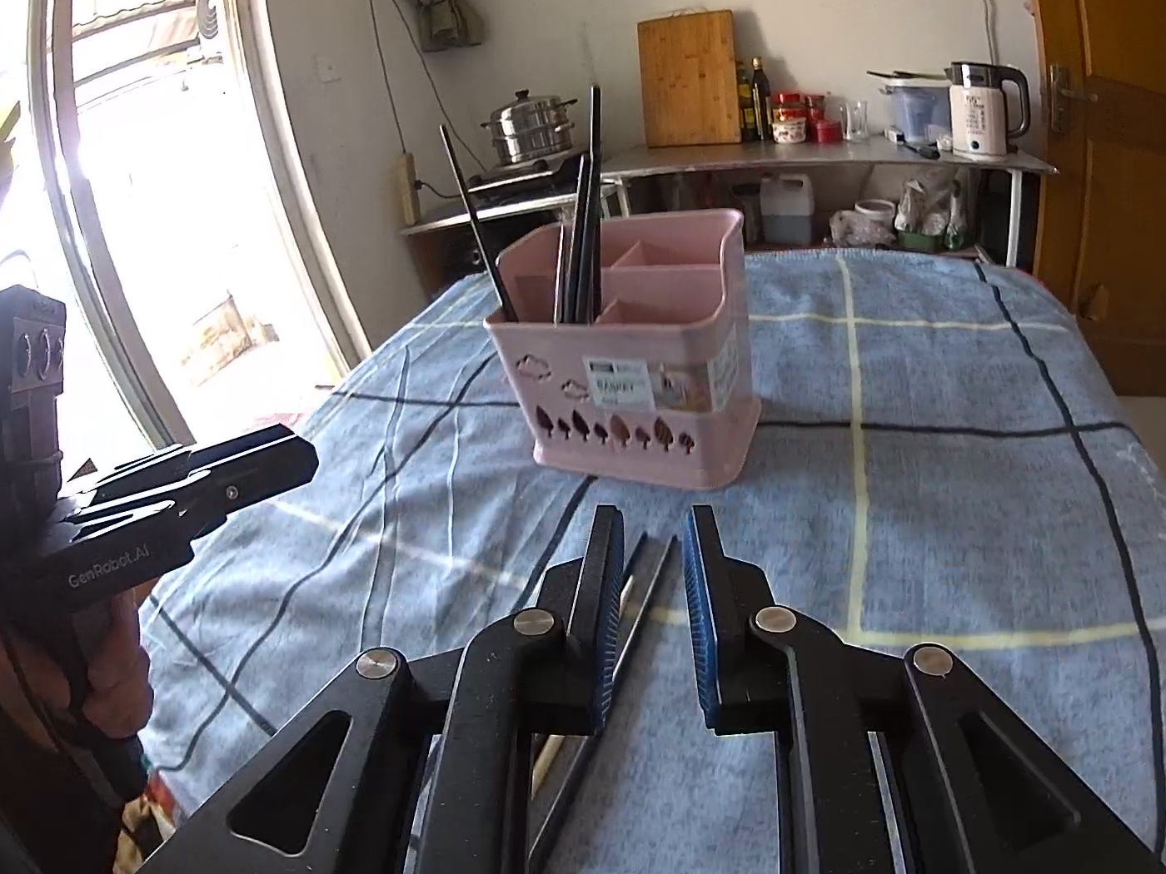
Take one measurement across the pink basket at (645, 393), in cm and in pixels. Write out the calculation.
Real span ≈ 17.0 cm
Opposite edges: (609, 221), (634, 480)
Span in the image = √((634 - 609)² + (480 - 221)²) = 260 px
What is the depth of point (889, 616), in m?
0.20
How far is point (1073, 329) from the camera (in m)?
0.36
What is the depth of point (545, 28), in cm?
138.1
